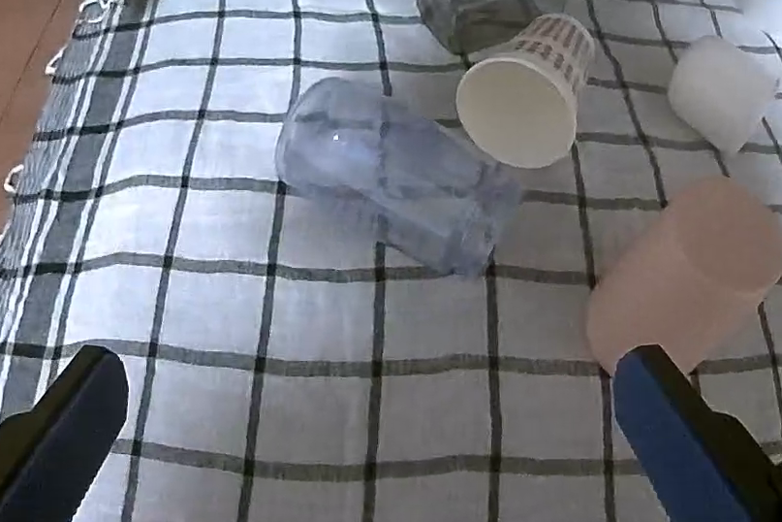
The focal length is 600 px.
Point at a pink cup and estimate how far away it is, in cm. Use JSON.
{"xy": [697, 274], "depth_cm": 20.8}
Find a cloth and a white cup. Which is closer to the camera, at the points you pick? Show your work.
Cloth: at (374, 466), depth ~ 26.4 cm
White cup: at (519, 94), depth ~ 32.6 cm
Compare the depths: 26.4 < 32.6
Closer: cloth
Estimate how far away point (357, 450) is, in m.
0.268
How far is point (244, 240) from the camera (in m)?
0.335
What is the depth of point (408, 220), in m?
0.285
